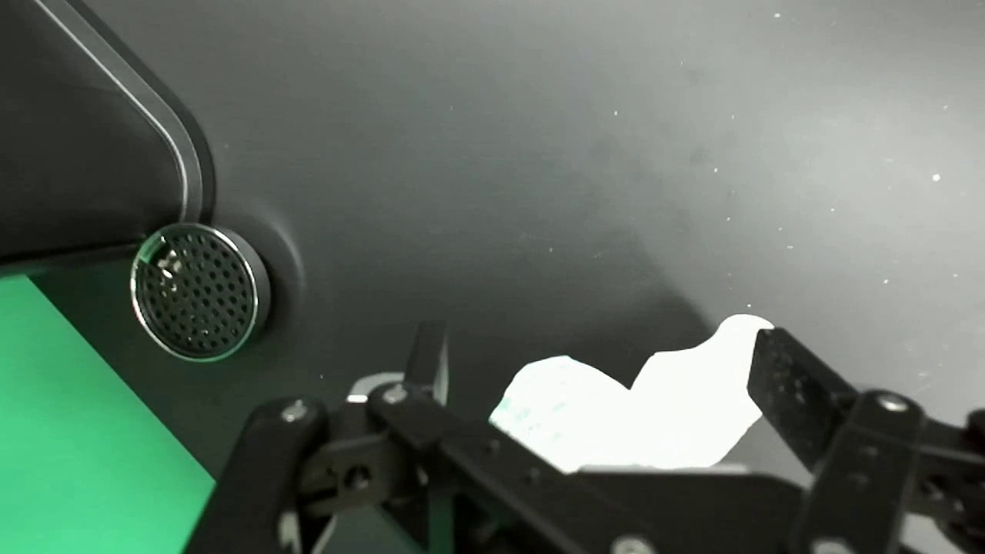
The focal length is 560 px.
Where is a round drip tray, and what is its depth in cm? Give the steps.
Location: (202, 291)
Opposite edges: (149, 237), (247, 340)
Apparent size = √((247 - 149)² + (340 - 237)²) = 142 px
Actual size ≈ 8.9 cm
Depth = focal length · actual size / apparent size = 560 · 8.9 / 142 = 35.1 cm
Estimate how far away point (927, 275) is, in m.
0.31
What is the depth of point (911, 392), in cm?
32.2
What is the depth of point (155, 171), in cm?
35.4
